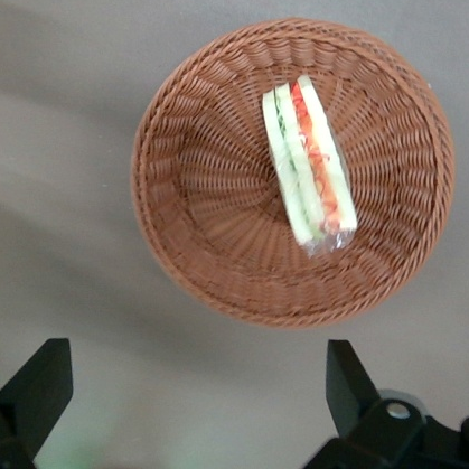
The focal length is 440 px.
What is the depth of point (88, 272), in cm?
50.6
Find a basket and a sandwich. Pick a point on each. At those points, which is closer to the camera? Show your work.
Basket: at (198, 222), depth ~ 46.1 cm
Sandwich: at (307, 172), depth ~ 34.6 cm
Compare the depths: 34.6 < 46.1
Closer: sandwich
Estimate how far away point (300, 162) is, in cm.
35.3
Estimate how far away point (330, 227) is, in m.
0.327
